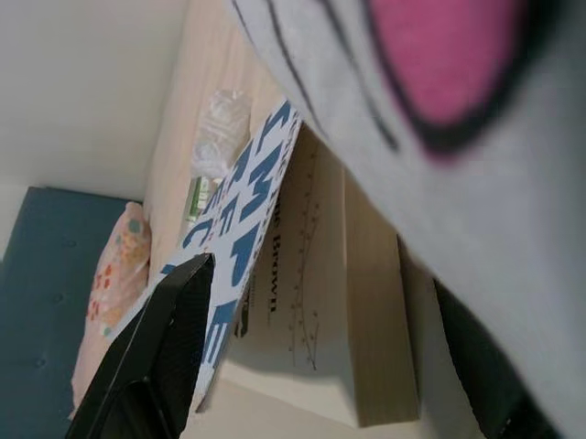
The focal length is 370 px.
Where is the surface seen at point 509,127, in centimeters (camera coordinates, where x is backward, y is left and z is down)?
(-8.9, -5.2, -2.1)

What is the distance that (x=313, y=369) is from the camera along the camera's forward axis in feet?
0.355

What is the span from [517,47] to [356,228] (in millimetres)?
58

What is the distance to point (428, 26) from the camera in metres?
0.096

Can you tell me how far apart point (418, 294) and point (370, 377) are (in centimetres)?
2.7

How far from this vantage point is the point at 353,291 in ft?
0.327

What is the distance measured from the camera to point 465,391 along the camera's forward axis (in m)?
0.084

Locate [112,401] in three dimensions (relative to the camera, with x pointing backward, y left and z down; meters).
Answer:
(-0.062, 0.030, 0.031)

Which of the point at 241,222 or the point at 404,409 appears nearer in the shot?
the point at 404,409

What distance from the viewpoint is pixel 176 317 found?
0.263 feet

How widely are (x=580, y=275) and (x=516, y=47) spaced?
53 millimetres

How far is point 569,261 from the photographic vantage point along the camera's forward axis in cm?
8.1

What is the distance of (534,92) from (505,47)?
12mm

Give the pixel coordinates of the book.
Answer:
(274, 274)

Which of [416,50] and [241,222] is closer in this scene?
[416,50]

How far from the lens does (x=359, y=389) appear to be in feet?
0.300

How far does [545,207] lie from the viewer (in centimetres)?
8.4
